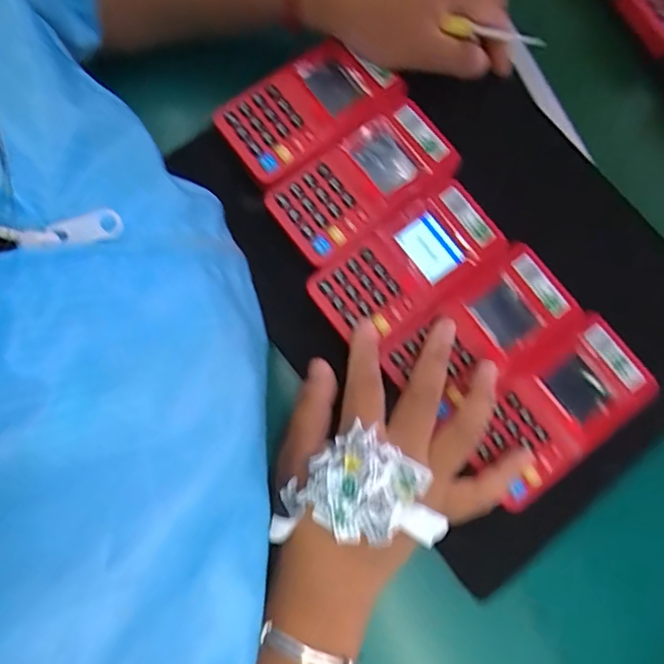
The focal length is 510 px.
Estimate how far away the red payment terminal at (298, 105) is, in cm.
33.5
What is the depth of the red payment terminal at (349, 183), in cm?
33.0
